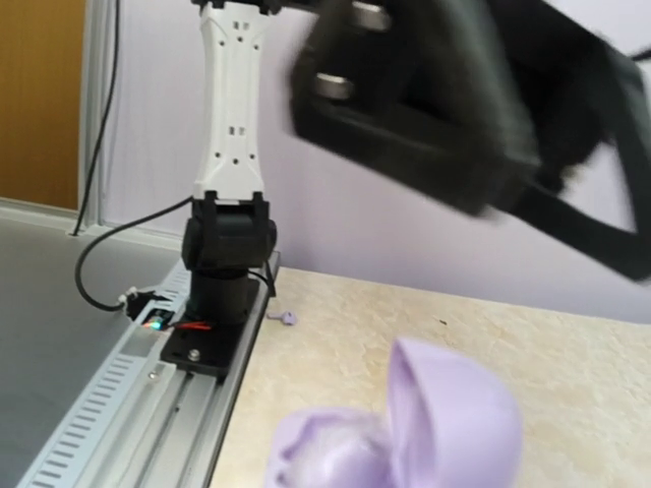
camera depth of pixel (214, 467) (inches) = 15
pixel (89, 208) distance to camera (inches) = 29
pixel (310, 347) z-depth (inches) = 22
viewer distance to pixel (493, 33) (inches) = 6
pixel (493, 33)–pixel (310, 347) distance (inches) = 18
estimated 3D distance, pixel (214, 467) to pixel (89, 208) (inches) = 20
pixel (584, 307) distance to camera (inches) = 31
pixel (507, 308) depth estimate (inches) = 28
